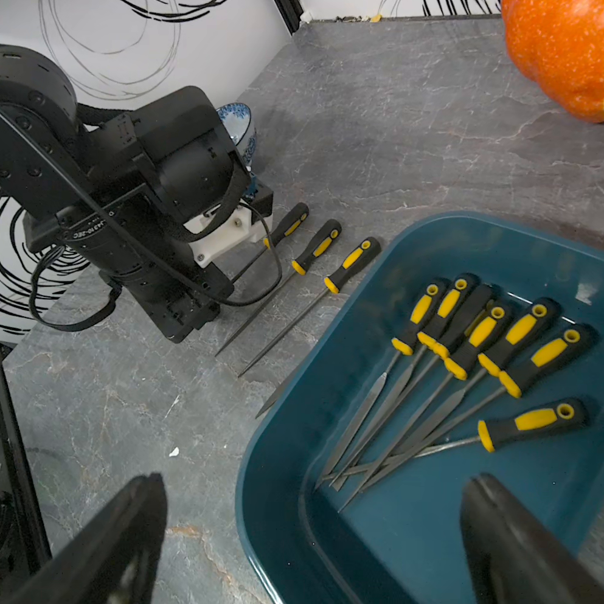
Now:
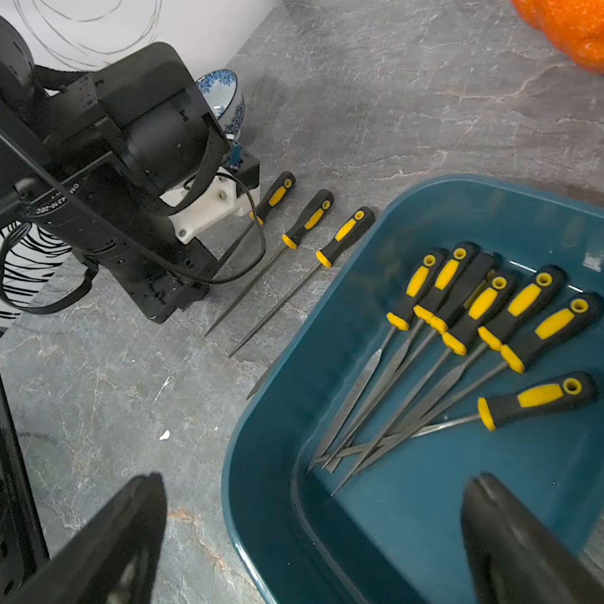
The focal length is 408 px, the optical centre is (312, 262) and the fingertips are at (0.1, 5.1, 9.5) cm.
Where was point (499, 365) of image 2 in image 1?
[498, 390]
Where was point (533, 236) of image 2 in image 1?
[529, 269]
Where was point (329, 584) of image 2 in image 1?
[335, 598]
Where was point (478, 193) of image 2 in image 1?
[478, 229]
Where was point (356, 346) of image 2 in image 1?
[362, 369]
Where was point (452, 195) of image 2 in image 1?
[454, 230]
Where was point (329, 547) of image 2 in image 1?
[335, 562]
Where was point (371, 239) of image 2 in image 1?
[379, 268]
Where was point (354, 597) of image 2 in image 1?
out of view
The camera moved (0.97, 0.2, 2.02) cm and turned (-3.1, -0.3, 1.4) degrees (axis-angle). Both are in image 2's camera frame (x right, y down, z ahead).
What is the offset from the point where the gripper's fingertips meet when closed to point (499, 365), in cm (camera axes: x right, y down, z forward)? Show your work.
Match in image 1: (498, 390)
Lens distortion: small
Corrected for the turn = (498, 390) rotated by (3.1, 0.3, -1.4) degrees = (501, 362)
Shift in y = 362 − 365 = -3 px, too small to triangulate
Depth ≈ 25.2 cm
Right of the camera ≈ 11.6 cm
Down from the camera ≈ 6.0 cm
From the fingertips = (right, down, depth) − fingertips = (11.6, 6.0, 25.2) − (0.1, 5.1, 9.5) = (11.5, 0.9, 15.7) cm
Between the fingers? no
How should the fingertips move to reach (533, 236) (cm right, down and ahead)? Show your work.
Match in image 1: (529, 269)
Lens distortion: small
Corrected for the turn = (529, 269) rotated by (3.1, 0.3, -1.4) degrees = (532, 242)
Shift in y = 242 − 236 = 6 px, too small to triangulate
Depth ≈ 25.3 cm
Right of the camera = (x − centre x) × depth ÷ focal length = (533 − 312) × 25.3 ÷ 408 = 13.7 cm
Down from the camera = (y − centre y) × depth ÷ focal length = (236 − 262) × 25.3 ÷ 408 = -1.6 cm
From the fingertips = (right, down, depth) − fingertips = (13.7, -1.6, 25.3) − (0.1, 5.1, 9.5) = (13.6, -6.7, 15.8) cm
Between the fingers? no
